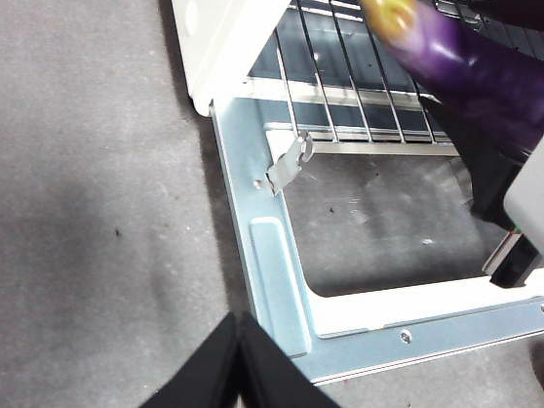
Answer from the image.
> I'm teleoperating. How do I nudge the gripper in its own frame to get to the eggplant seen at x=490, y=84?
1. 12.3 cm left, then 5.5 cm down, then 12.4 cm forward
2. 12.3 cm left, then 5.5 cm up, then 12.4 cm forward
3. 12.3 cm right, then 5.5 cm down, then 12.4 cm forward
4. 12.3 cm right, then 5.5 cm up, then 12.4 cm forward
4
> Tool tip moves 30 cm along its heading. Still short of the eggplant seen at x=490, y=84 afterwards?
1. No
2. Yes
1
